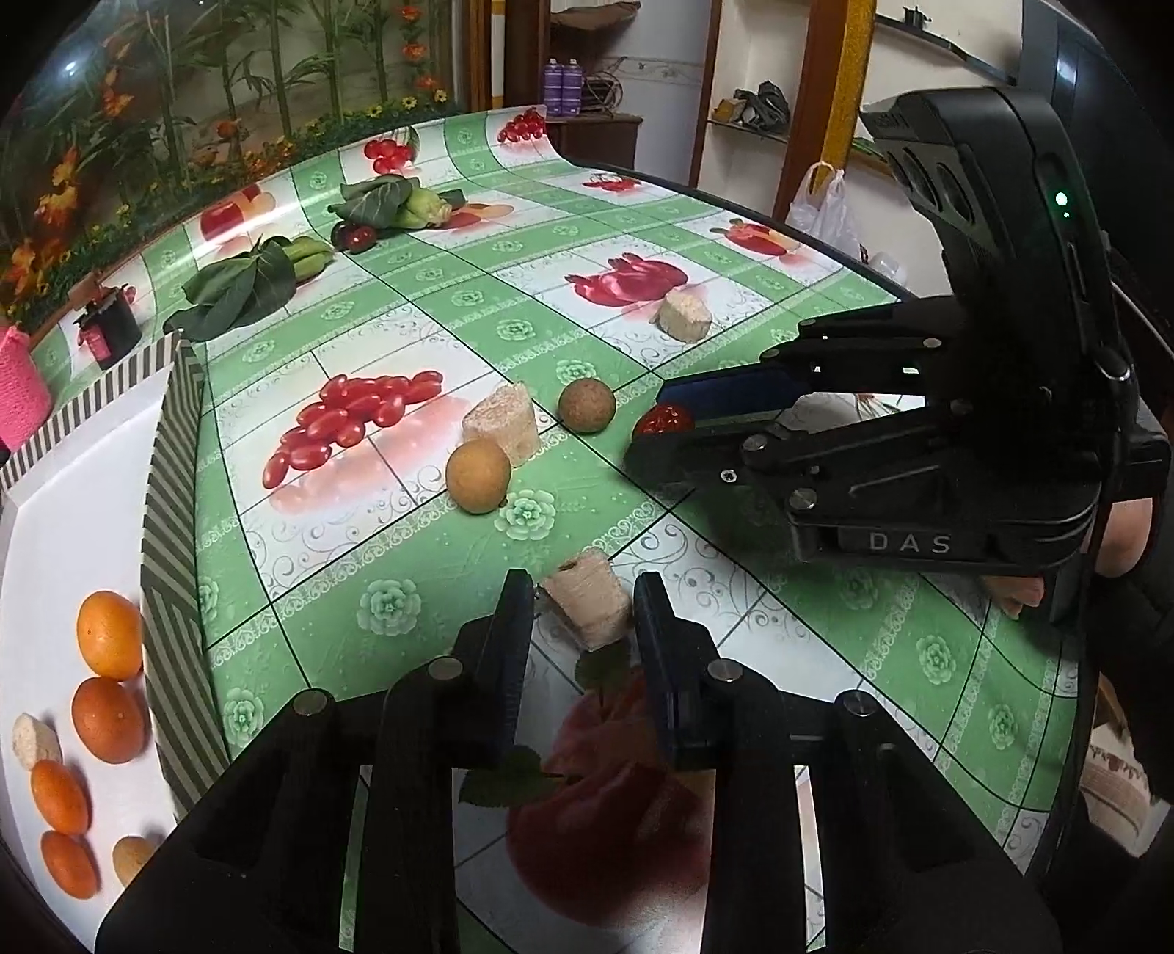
Operator: Going from the tan round fruit at (478,468) to the red date at (307,459), what are the camera-frame left/right, up/down and forward/back distances? In inches, please. Count right and down and forward as positive.
Robot: (-3.1, -0.2, +0.8)
Operator: In the robot's view, is the tan round fruit at (478,468) wider than 0.37 inches? (Y/N)
Robot: Y
